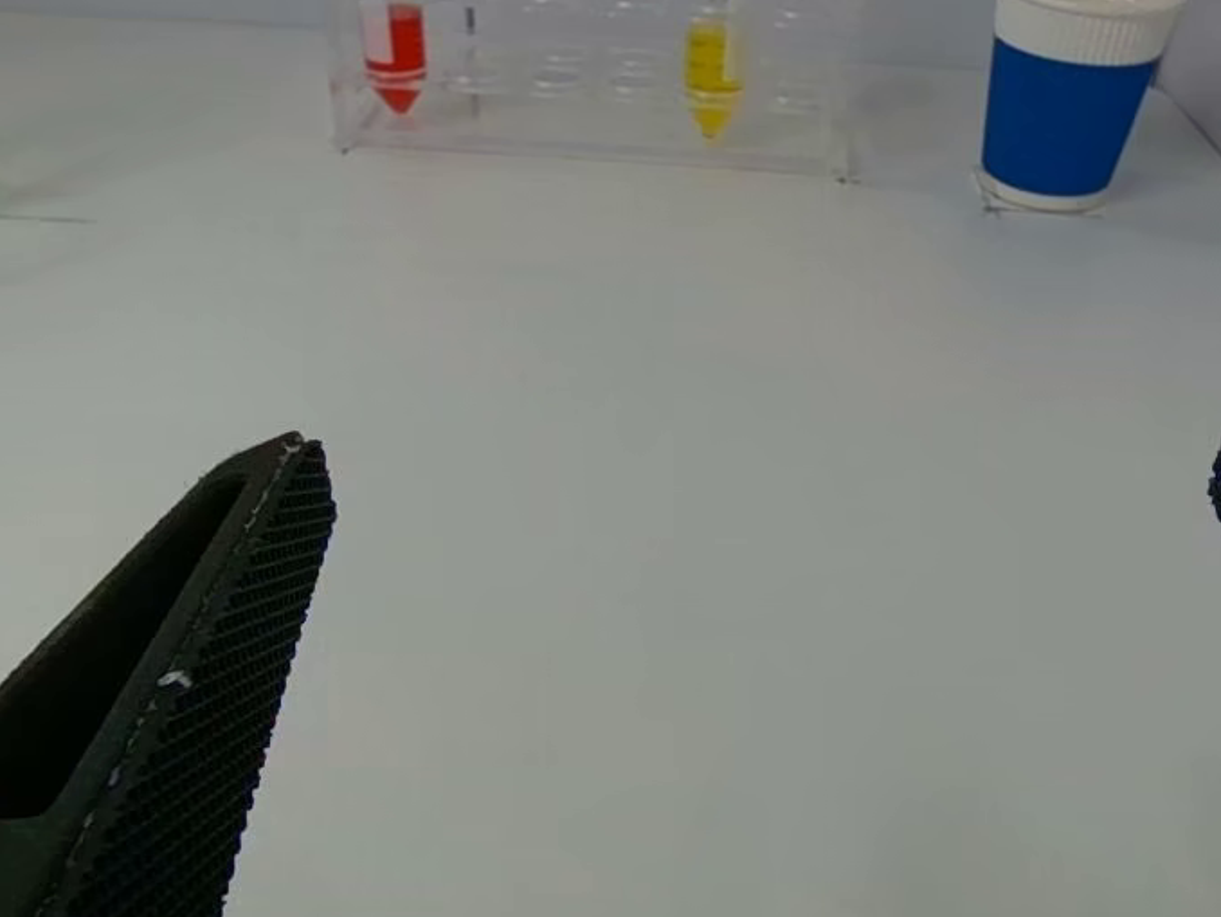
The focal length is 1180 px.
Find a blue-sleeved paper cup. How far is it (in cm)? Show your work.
Pixel: (1085, 13)
Edge pixels: (992, 78), (1144, 93)
Size in the image = sqrt((1144 - 992)^2 + (93 - 78)^2) = 153 px
Physical size ≈ 6.2 cm
Distance = focal length * physical size / size in the image = 1180 * 6.2 / 153 = 47.8 cm
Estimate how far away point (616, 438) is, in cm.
36.3
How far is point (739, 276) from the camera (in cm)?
45.3
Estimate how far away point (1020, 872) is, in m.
0.246
